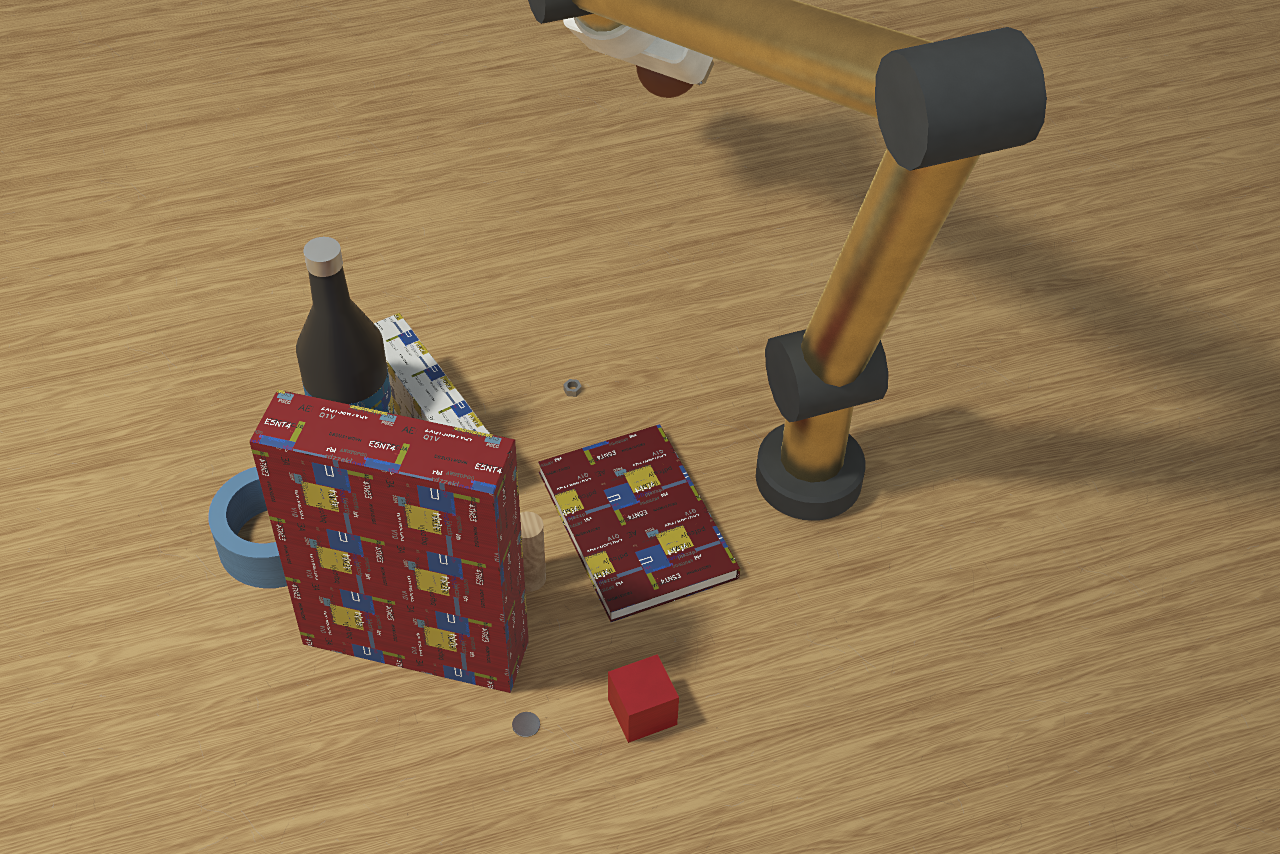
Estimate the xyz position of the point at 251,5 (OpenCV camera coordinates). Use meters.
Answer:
(-0.493, -0.535, 2.037)

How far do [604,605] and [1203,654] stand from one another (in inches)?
21.16

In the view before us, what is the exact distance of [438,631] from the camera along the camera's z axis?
1348 mm

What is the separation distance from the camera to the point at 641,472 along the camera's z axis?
60.48 inches

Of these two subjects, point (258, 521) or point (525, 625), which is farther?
point (258, 521)

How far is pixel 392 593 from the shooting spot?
132.1 cm

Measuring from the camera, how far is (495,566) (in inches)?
49.29

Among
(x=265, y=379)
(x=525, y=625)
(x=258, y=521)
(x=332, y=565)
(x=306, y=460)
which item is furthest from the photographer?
(x=265, y=379)

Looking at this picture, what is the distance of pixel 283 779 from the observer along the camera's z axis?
1339 millimetres

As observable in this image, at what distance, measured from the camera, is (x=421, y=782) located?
1340mm

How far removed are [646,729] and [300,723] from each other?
0.296 m

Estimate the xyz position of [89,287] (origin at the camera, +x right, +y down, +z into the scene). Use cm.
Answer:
(-58.5, -14.8, 170.8)

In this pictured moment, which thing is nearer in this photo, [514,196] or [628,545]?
[628,545]

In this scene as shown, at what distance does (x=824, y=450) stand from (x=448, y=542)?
1.306 ft

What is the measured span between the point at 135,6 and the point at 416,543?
1097 millimetres

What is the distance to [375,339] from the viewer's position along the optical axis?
4.579 feet

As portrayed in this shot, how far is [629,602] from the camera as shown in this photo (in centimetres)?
143.9
